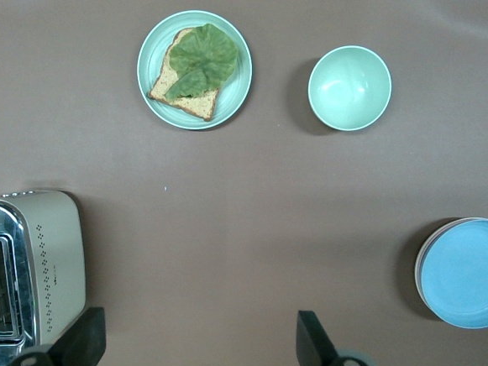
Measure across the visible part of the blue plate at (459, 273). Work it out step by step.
Actual size: about 19.4 cm
Opposite edges: (451, 222), (451, 324)
Size in the image = 324 - 222 = 102 px
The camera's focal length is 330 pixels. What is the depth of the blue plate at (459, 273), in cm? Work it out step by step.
Distance = focal length * actual size / size in the image = 330 * 19.4 / 102 = 62.8 cm
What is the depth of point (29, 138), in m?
0.603
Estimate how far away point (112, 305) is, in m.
0.638
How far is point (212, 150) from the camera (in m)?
0.597
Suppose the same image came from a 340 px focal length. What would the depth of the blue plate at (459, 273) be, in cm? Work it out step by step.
Distance = focal length * actual size / size in the image = 340 * 19.4 / 102 = 64.7 cm
